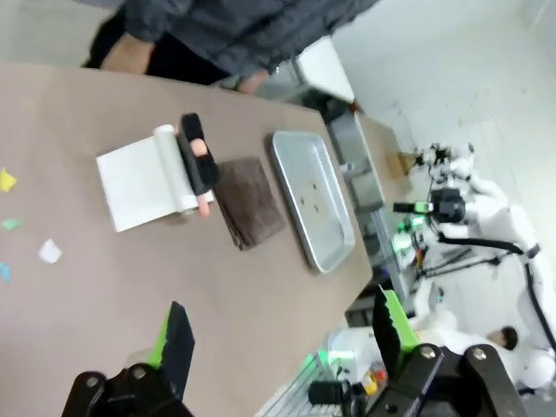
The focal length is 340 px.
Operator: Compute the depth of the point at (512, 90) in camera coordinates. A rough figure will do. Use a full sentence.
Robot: From the viewpoint of this photo, the point at (512, 90) is 3.1 m away.
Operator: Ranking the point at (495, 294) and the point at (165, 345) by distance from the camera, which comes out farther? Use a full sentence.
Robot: Of the two, the point at (495, 294) and the point at (165, 345), the farther is the point at (495, 294).
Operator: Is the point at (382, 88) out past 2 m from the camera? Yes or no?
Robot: Yes.
